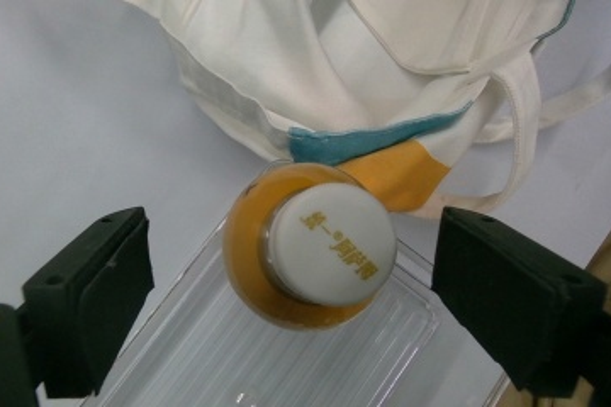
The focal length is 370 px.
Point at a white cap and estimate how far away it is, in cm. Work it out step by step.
Location: (331, 238)
Opposite edges: (268, 236), (394, 251)
Apparent span = √((394 − 268)² + (251 − 236)²) = 127 px
True span ≈ 3.1 cm
Depth = focal length × true span ÷ apparent span = 370 × 3.1 ÷ 127 = 9.0 cm
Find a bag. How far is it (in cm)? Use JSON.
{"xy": [362, 85], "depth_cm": 27.2}
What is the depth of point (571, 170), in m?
0.270
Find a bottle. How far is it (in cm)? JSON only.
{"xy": [309, 238], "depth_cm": 8.8}
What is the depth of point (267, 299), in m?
0.118
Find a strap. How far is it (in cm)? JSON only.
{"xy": [515, 75], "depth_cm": 16.9}
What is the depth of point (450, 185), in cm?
26.5
